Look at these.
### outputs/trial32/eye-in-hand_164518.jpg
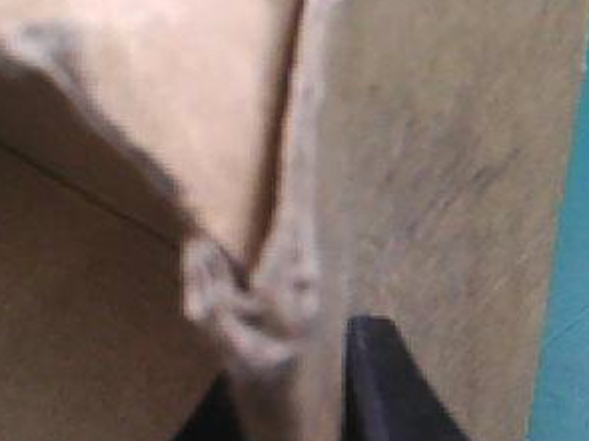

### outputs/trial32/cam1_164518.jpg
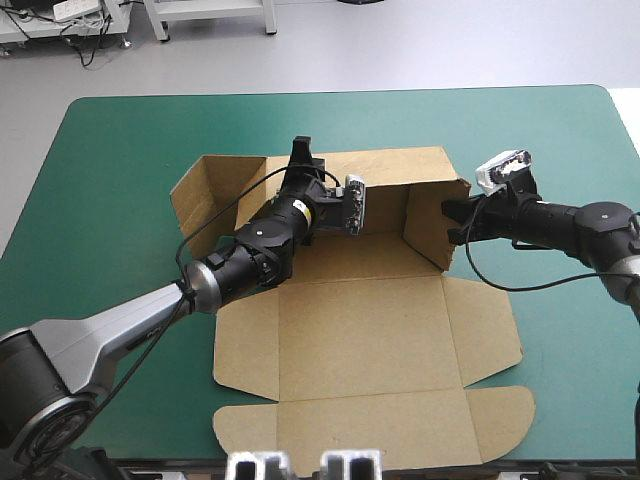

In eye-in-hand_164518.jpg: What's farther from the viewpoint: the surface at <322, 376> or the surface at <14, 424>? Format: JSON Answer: {"estimate": "surface at <14, 424>"}
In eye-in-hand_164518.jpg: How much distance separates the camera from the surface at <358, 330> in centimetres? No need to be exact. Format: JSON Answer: {"estimate_cm": 11}
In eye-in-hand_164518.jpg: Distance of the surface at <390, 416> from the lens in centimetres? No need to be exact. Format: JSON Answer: {"estimate_cm": 10}
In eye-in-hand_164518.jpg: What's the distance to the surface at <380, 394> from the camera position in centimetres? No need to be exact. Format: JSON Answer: {"estimate_cm": 10}
